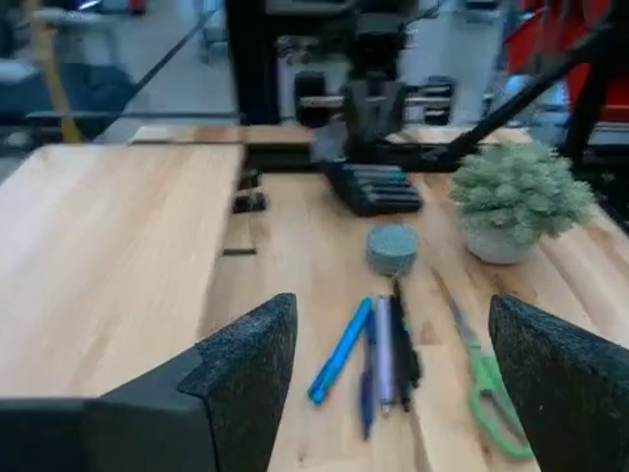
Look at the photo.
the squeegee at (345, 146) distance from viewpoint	Not found.
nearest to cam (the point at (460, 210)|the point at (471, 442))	The point at (471, 442).
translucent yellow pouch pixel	Not in the image.
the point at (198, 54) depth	365.1 centimeters.
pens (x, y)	(375, 348)
